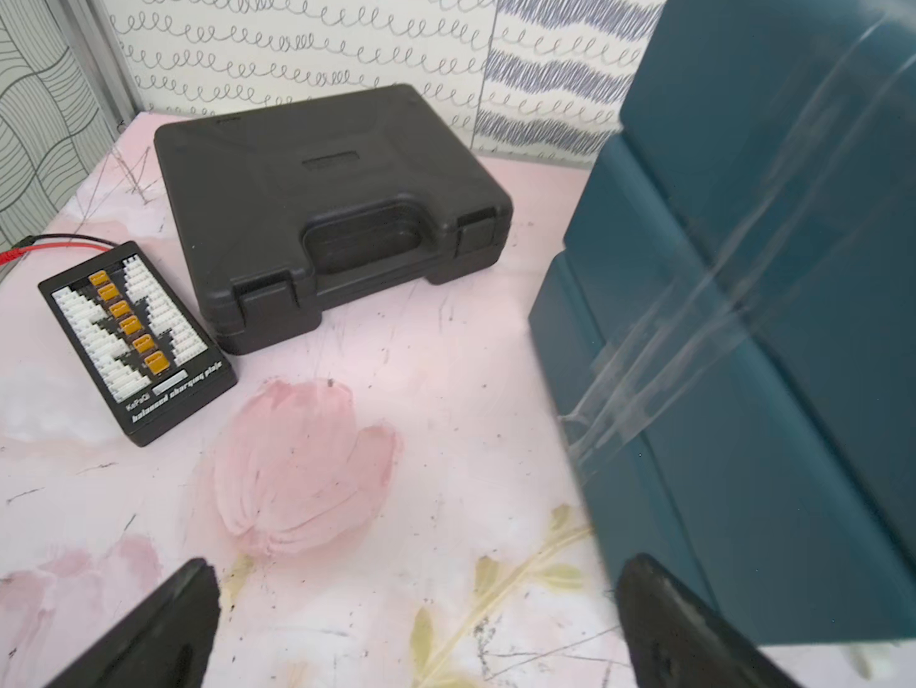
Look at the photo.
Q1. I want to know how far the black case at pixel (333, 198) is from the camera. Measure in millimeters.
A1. 299 millimeters

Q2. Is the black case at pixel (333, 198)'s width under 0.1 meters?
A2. no

